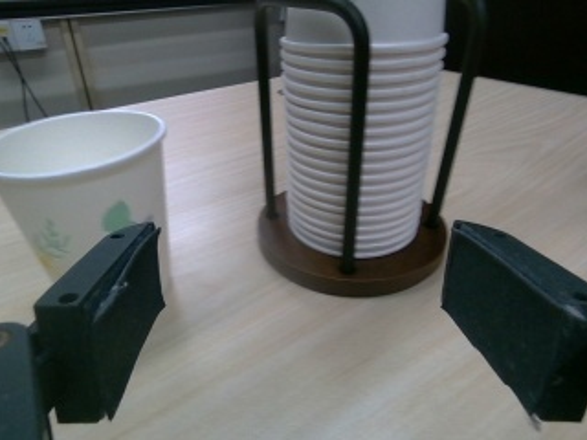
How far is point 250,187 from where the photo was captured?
0.294 metres

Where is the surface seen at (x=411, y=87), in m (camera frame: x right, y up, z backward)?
(0.047, 0.054, -0.165)

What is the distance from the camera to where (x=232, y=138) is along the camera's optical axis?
37.8 cm

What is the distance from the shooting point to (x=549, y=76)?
2.087 ft

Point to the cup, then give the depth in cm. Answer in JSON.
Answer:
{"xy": [72, 184], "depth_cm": 13.3}

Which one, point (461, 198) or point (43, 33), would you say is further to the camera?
point (43, 33)

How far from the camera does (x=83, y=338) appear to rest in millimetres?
61

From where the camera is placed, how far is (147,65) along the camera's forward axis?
57.30 inches

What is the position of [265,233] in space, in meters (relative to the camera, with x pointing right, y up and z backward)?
(-0.017, -0.008, -0.226)

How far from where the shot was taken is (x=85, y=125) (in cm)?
18.5

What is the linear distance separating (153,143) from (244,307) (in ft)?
0.286

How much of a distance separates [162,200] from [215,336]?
6.4 centimetres

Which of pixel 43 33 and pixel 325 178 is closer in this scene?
pixel 325 178

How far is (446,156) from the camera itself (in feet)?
0.677

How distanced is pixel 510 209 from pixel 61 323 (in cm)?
27.7

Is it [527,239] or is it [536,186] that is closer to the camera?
[527,239]

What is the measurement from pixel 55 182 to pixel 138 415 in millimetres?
89

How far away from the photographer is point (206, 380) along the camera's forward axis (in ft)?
0.511
